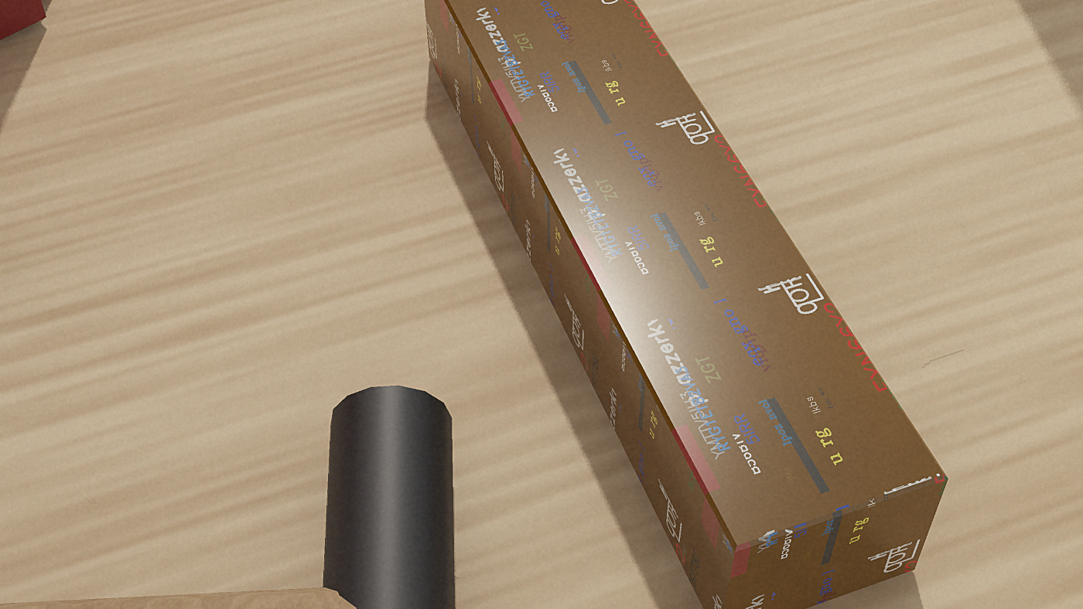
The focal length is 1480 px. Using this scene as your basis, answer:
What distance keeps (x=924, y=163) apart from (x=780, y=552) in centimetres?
15.1

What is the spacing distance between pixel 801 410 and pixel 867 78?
5.99 inches

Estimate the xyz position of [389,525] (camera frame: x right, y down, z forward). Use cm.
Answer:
(-3.0, 4.4, 29.6)

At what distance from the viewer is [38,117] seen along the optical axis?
0.41 metres

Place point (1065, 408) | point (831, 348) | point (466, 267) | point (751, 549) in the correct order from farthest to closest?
point (466, 267)
point (1065, 408)
point (831, 348)
point (751, 549)

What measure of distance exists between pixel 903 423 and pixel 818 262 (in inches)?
3.34

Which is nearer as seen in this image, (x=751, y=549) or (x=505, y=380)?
(x=751, y=549)

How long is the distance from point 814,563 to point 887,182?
0.13 meters

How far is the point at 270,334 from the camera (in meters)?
0.36

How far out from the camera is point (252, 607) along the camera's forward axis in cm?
28.6

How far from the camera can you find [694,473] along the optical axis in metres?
0.29

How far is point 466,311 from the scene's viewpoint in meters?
0.37

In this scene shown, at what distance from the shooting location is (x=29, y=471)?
0.34 metres

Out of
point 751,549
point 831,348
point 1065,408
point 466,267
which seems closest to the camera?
point 751,549

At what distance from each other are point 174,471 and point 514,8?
145mm

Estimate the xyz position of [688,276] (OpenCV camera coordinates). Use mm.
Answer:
(32, -6, 323)

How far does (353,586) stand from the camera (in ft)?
0.95

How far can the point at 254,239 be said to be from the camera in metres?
0.38

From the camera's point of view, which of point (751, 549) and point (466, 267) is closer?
point (751, 549)

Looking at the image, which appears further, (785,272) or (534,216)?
(534,216)

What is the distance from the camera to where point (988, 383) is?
350 millimetres

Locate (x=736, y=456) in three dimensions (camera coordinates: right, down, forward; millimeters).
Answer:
(39, 30, 293)

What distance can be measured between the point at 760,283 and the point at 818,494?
0.178 feet
